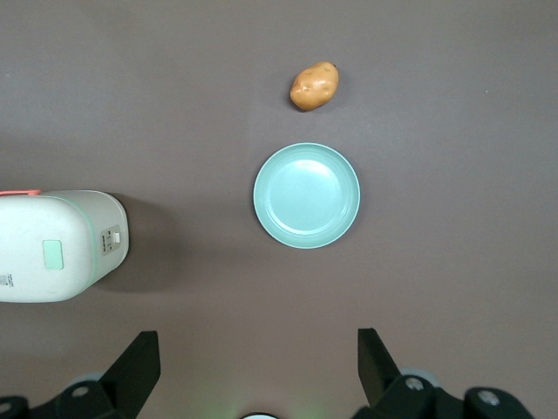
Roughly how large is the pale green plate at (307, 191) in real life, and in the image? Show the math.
Physical size ~ 19.9 cm
Edge pixels: (306, 143), (306, 248)
Size in pixels = 248 - 143 = 105 px
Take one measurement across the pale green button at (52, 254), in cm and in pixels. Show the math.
Physical size ~ 4.3 cm
Edge pixels: (51, 240), (54, 269)
Size in pixels = sqrt((54 - 51)**2 + (269 - 240)**2) = 29 px
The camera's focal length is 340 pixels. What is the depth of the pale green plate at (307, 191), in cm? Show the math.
Distance = focal length * physical size / size in pixels = 340 * 19.9 / 105 = 64.4 cm
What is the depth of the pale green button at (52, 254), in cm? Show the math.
Distance = focal length * physical size / size in pixels = 340 * 4.3 / 29 = 50.4 cm
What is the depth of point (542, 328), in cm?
68.8
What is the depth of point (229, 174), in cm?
64.8
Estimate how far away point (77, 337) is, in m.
0.702
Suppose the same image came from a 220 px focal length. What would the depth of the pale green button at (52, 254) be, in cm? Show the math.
Distance = focal length * physical size / size in pixels = 220 * 4.3 / 29 = 32.6 cm
